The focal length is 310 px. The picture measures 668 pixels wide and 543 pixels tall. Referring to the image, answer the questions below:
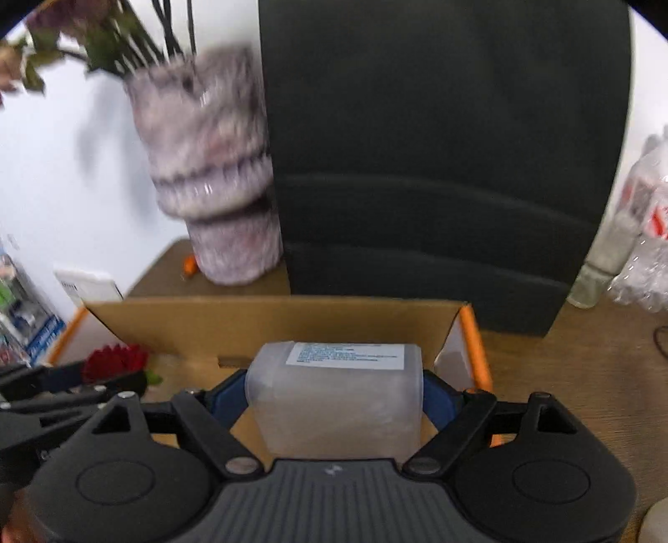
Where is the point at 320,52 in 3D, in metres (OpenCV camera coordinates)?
(-0.009, -0.158, 0.151)

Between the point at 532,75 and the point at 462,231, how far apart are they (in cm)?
12.7

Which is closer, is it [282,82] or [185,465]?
[185,465]

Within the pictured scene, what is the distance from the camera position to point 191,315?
217 mm

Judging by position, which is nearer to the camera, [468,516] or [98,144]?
[468,516]

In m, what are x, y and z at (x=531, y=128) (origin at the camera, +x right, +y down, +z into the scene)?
(0.123, -0.107, 0.142)

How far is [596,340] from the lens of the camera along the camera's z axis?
0.757 feet

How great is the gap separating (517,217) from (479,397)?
157mm

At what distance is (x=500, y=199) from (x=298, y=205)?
0.151 metres

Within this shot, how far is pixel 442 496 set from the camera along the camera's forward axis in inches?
1.77

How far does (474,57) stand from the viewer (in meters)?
0.128

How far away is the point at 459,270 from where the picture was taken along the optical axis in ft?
0.769

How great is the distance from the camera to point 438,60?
13.8cm

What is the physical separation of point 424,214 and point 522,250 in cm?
8.1

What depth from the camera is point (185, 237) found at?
41.9 centimetres

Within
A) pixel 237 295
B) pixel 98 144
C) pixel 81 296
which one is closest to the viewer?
pixel 237 295

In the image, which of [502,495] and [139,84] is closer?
[502,495]

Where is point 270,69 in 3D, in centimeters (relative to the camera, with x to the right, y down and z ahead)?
(-4.3, -15.5, 16.3)

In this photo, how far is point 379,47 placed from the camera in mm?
142

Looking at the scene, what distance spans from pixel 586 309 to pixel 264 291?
1.170 feet

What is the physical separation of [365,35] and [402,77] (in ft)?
0.122

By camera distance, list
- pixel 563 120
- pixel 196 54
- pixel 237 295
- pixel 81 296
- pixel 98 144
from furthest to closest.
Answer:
pixel 81 296, pixel 98 144, pixel 237 295, pixel 196 54, pixel 563 120

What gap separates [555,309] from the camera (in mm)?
219
